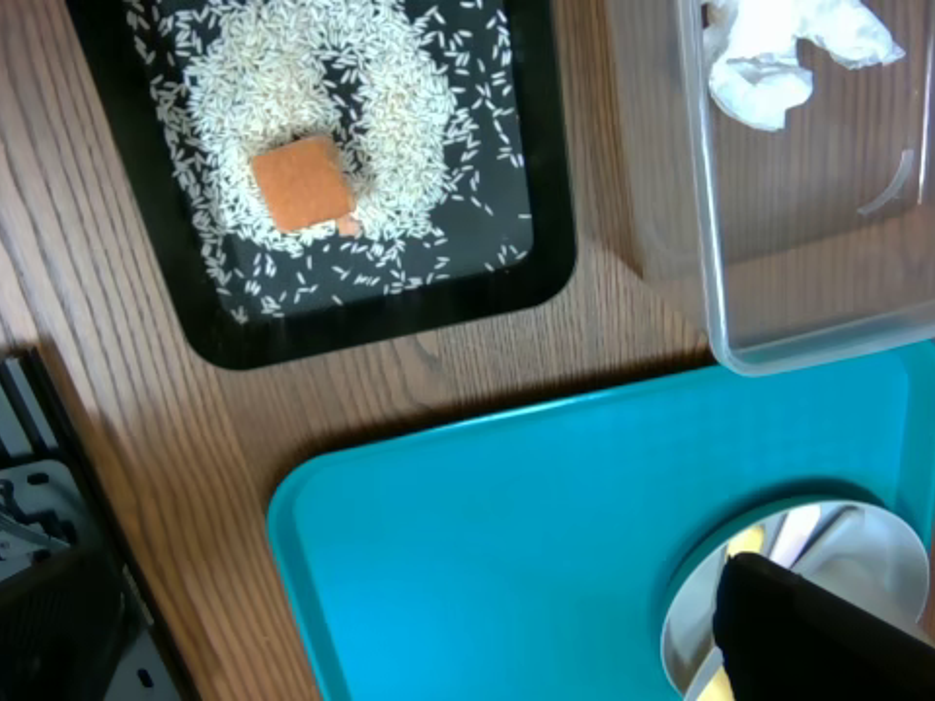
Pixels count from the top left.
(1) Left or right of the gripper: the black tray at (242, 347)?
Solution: Horizontally, the black tray at (242, 347) is offset from the gripper to the left.
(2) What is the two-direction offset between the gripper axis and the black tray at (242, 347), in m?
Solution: To line the gripper up with the black tray at (242, 347) in its own frame, it should move 0.091 m left and 0.069 m down.
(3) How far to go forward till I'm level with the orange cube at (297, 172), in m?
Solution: The approach-axis offset between the TCP and the orange cube at (297, 172) is 0.218 m.
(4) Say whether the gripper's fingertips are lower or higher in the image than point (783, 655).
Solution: In the image, the gripper's fingertips appear higher than point (783, 655).
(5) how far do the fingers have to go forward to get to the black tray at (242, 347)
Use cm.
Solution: The approach depth from the fingertips to the black tray at (242, 347) is about 22.2 cm.
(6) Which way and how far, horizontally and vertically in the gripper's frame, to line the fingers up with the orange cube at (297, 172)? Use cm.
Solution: The alignment correction needed for the orange cube at (297, 172) in the gripper's own frame is 5.4 cm left and 2.0 cm up.
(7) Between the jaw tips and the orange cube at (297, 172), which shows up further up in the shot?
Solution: In the shot, the orange cube at (297, 172) appears further up.
